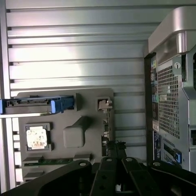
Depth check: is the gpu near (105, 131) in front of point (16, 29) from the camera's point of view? Yes.
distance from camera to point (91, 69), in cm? Somewhere near 37.0 centimetres.
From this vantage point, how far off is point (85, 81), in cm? It's about 37.2 centimetres away.
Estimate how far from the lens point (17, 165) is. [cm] Point (17, 165) sits about 38.2 centimetres away.
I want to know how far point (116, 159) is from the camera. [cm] Around 10.8 centimetres.
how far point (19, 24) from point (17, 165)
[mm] Best guess: 327 millimetres.
